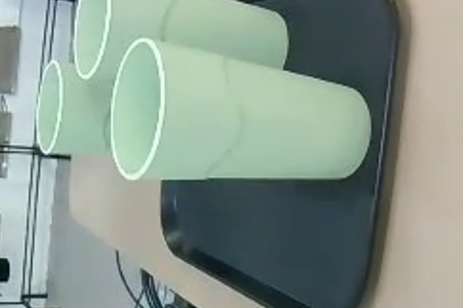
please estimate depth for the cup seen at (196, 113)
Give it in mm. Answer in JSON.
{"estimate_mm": 385}

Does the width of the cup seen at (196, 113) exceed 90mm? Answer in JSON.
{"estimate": false}

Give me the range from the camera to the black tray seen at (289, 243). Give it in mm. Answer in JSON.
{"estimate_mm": 532}

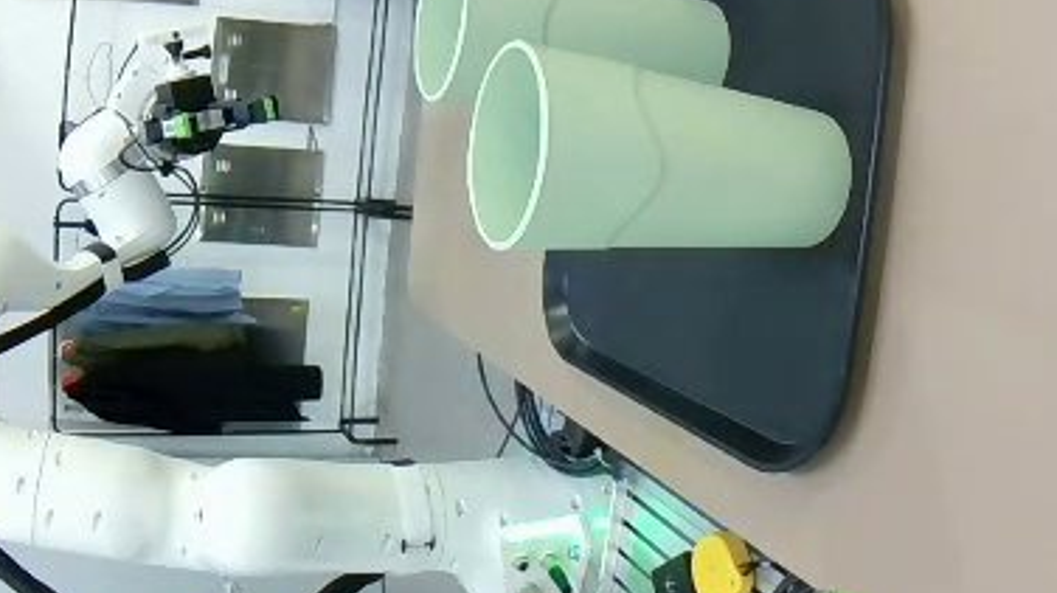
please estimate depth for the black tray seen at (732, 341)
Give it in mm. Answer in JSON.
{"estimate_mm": 536}

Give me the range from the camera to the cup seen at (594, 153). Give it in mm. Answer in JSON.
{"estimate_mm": 385}

